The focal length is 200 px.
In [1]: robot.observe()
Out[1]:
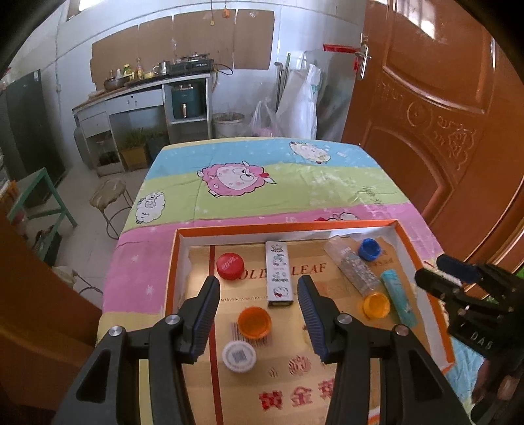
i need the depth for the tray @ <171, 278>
0.176 meters
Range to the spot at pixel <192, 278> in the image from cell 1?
0.206 meters
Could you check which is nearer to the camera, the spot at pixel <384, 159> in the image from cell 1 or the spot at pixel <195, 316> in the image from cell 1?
the spot at pixel <195, 316> in the image from cell 1
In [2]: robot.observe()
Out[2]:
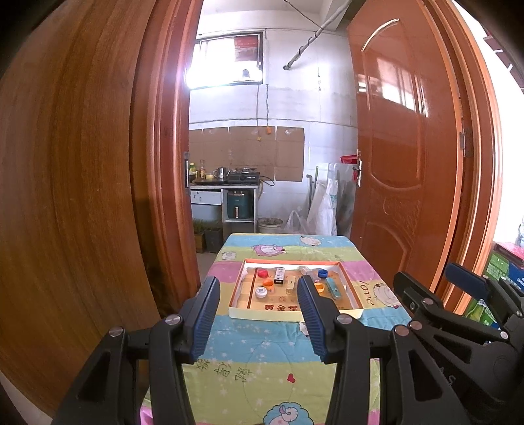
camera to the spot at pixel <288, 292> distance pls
0.486 meters
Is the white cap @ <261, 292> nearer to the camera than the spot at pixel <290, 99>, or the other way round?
the white cap @ <261, 292>
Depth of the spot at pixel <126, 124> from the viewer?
0.210 meters
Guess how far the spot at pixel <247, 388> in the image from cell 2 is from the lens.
0.243 meters
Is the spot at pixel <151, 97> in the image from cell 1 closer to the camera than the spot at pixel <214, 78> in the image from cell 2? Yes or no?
yes
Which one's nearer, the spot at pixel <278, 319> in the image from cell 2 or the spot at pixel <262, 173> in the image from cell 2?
the spot at pixel <278, 319> in the image from cell 2
